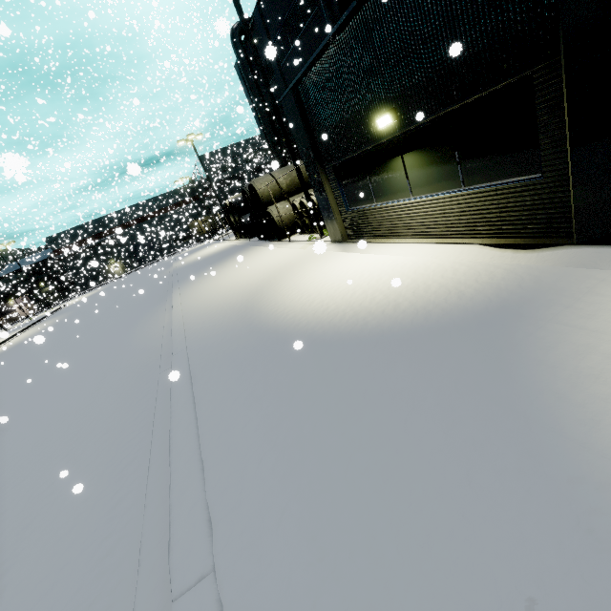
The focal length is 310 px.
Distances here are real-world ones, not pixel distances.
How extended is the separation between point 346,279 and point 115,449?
5.23 metres

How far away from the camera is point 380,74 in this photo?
6562 millimetres

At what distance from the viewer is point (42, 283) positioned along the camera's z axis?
2183 inches

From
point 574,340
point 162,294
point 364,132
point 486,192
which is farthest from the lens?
point 162,294

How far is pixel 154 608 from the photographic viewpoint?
2316mm

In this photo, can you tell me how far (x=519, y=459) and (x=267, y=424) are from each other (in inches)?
92.1

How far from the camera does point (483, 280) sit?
177 inches

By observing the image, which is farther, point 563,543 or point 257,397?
point 257,397

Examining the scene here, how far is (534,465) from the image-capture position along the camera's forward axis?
6.69ft

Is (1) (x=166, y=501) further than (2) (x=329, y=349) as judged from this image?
No

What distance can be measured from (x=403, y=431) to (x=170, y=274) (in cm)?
2592

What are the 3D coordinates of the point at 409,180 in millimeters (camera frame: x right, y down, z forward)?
(2522, -3033, 7438)

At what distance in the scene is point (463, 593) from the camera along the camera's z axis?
1.61 metres

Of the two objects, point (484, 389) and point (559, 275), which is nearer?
point (484, 389)

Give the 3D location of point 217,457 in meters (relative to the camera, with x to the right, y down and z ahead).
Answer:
(-0.94, 1.62, 3.24)

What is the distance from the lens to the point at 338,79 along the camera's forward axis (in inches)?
304

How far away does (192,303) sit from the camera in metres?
10.9

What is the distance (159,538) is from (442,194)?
24.4ft

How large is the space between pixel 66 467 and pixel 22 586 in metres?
1.95

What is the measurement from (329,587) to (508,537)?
109cm

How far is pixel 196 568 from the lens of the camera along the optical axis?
7.38ft

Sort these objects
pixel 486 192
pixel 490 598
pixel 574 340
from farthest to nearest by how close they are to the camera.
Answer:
pixel 486 192, pixel 574 340, pixel 490 598

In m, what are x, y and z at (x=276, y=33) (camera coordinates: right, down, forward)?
(-2.13, -19.89, 22.38)
